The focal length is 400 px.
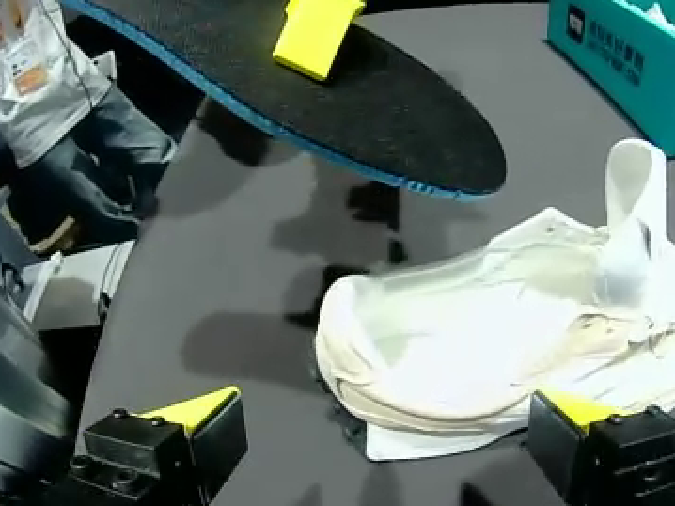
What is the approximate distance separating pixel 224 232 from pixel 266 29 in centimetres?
28.8

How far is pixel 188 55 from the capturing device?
0.106 meters

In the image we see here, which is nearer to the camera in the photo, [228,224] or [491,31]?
[228,224]

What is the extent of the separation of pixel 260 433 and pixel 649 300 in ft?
0.825

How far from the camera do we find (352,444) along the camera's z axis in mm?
236

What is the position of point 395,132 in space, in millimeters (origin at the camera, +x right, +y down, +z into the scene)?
(20, -43, 138)

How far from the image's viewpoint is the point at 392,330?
0.605 ft

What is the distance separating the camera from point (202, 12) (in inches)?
4.67

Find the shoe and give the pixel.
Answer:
(501, 330)

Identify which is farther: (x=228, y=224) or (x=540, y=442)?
(x=228, y=224)

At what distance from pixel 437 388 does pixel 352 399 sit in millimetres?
43

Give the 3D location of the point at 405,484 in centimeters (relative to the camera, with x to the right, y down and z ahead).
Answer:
(3.8, 14.1, 21.1)

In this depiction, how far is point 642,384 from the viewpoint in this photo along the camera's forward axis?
165 mm

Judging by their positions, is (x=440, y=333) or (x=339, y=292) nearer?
(x=339, y=292)

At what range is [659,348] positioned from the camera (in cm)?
16.1

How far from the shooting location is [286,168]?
445 mm

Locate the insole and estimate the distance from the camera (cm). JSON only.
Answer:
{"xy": [249, 53], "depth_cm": 12.0}

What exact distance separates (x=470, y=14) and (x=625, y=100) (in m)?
0.466

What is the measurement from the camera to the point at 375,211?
0.367 metres
